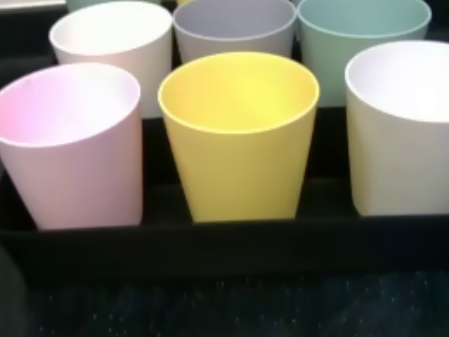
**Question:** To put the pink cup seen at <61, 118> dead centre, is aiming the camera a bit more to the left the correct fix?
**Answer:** Yes

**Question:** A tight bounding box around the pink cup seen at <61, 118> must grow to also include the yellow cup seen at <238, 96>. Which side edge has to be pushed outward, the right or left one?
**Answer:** Right

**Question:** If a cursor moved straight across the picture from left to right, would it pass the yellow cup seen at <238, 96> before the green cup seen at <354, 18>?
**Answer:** Yes

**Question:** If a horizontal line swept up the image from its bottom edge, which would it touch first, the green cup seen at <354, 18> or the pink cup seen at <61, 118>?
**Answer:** The pink cup

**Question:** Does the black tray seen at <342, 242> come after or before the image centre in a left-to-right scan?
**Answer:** After

